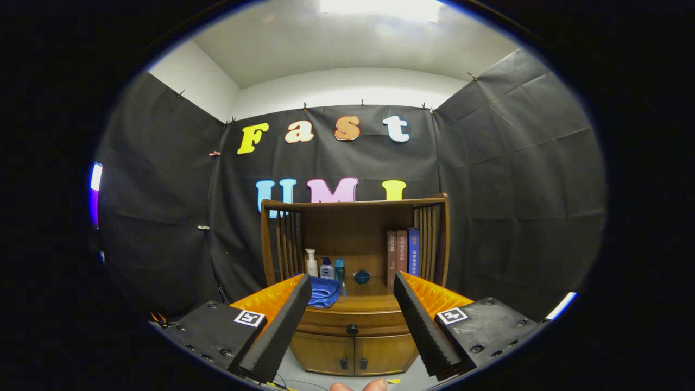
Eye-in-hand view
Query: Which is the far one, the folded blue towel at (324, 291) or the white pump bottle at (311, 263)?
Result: The white pump bottle
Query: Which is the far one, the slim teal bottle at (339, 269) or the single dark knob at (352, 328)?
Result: The slim teal bottle
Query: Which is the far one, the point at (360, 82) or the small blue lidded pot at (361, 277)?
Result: The point at (360, 82)
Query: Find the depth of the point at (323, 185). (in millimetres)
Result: Approx. 1133 millimetres
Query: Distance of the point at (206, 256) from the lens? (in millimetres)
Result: Approx. 946 millimetres
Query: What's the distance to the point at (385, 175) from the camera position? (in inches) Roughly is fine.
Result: Approx. 45 inches
